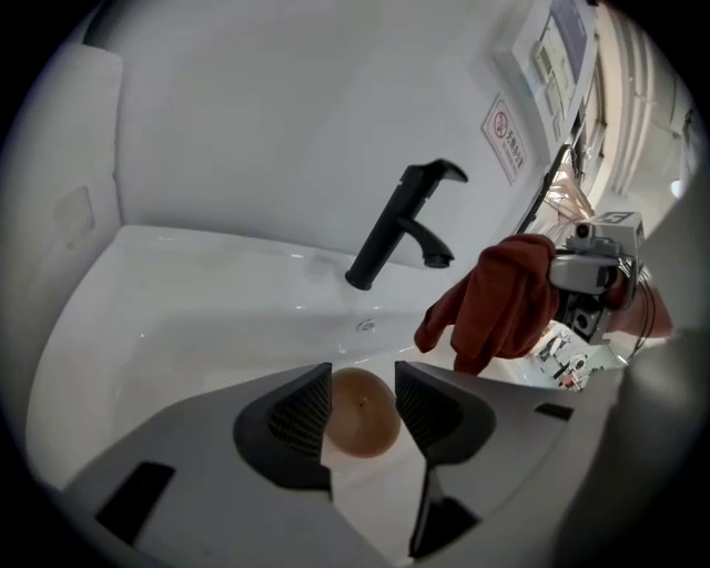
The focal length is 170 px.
> Which is farther out, point x=212, y=295 or point x=377, y=287? Answer in JSON.
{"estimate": "point x=377, y=287"}
> Which is farther out, point x=432, y=160 or point x=358, y=144? Answer in JSON.
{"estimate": "point x=432, y=160"}
> How long would a straight line from point x=358, y=144 to point x=250, y=194 be? I need it in cm. Answer in JSON.
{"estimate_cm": 17.2}
